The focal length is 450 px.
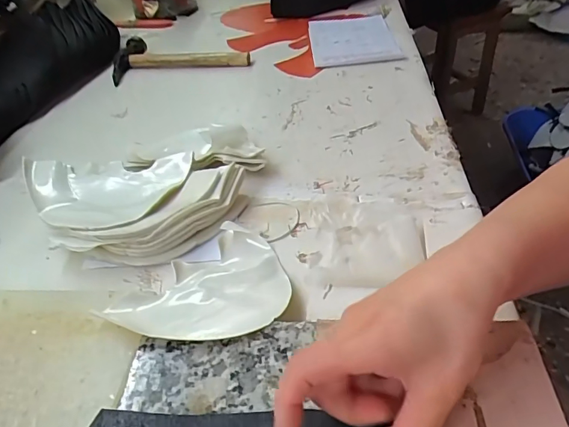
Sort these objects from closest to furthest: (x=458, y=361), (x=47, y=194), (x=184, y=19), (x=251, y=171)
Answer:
(x=458, y=361), (x=47, y=194), (x=251, y=171), (x=184, y=19)

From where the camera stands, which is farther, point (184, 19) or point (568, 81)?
point (568, 81)

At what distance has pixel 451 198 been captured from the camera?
0.462 m

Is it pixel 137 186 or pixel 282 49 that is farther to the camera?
pixel 282 49

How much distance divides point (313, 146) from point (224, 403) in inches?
13.74

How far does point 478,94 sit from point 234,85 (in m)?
1.656

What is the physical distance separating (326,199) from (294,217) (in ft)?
0.132

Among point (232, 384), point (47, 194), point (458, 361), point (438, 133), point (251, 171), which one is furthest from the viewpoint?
point (438, 133)

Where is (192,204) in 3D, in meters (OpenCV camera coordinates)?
(-0.090, -0.009, 0.434)

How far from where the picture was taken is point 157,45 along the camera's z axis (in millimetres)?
878

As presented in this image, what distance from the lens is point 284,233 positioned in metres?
0.441

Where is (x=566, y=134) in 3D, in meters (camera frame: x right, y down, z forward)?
(0.877, -0.246, 1.389)

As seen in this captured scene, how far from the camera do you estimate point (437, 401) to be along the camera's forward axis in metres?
0.232

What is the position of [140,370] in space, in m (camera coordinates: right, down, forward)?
(-0.100, 0.110, 0.312)

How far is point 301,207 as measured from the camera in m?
0.469

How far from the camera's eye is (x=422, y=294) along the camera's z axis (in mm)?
242

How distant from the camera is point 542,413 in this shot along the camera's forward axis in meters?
0.267

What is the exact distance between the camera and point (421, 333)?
0.232m

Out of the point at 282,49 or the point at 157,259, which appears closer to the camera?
the point at 157,259

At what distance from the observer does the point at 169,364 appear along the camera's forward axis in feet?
1.027

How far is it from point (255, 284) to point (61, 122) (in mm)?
425

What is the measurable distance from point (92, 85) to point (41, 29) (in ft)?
0.411

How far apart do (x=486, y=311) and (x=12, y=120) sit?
63.9 centimetres
